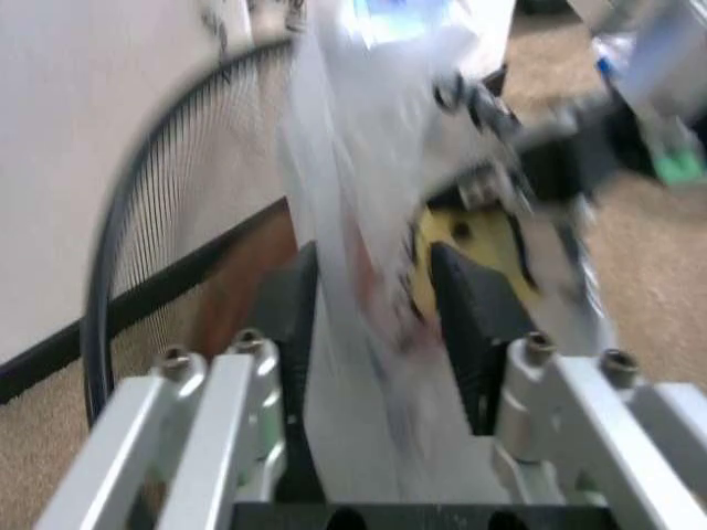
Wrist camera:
Now find how far the surface at (705,322) is from the surface at (675,77). Tell me briefly.
That's roughly 21.2 inches.
Estimate how far from the lens the surface at (705,322) is. Tell me briefly.
I'd estimate 20.0 inches.
depth from camera for the surface at (695,273)
Tell me briefly.
Maybe 21.5 inches.
If you stretched a string from the surface at (86,184) straight to the surface at (695,273), how long would it be? Tell me briefly.
approx 33.9 inches
